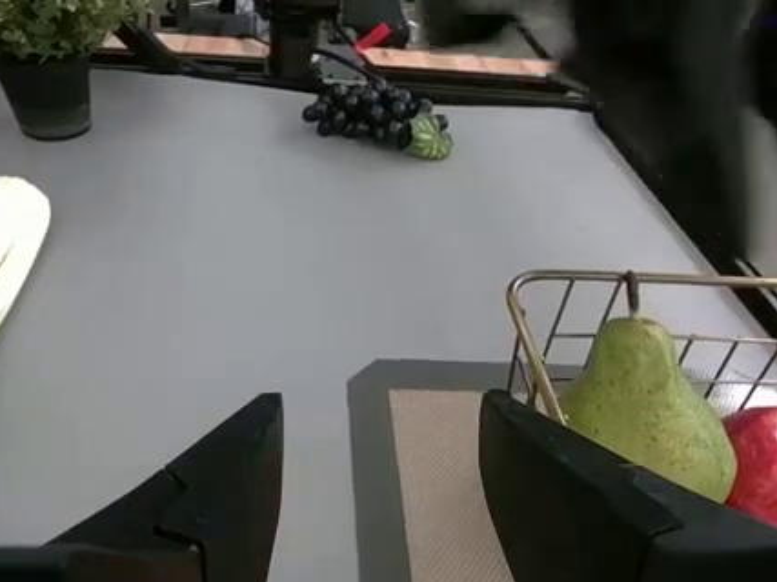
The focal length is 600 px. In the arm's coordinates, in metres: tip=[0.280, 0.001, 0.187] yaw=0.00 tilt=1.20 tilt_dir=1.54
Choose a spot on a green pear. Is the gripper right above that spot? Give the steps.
Green pear: pixel (648, 417)
Where the gripper would land: below the picture
Gap right in the picture ≈ 0.131 m
Gap up in the picture ≈ 0.096 m
Picture right, in the arm's axes = (cos(yaw), sin(yaw)) = (cos(0.00), sin(0.00)) = (1.000, 0.000)
Picture up, in the arm's axes = (-sin(yaw), cos(yaw)) = (0.000, 1.000)
Move = gap right × picture right + gap up × picture up = 0.131 × (1.000, 0.000) + 0.096 × (0.000, 1.000) = (0.131, 0.096) m
Goal = tip + move = (0.280, 0.001) + (0.131, 0.096) = (0.411, 0.097) m
Distance to move = √(0.131² + 0.096²) = 0.162 m
Lined up (within 0.02 m)? 0.162 ≥ 0.02, so no
